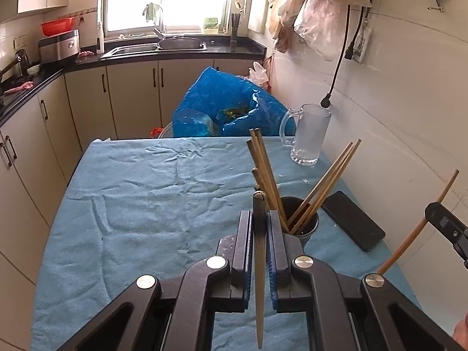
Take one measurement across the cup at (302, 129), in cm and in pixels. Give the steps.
Actual size: about 16.4 cm
Edges: (293, 160), (310, 103)
Size in pixels = sqrt((310 - 293)^2 + (160 - 103)^2) = 59 px
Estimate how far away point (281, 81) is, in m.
1.222
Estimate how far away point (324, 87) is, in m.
0.830
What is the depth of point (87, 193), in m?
0.403
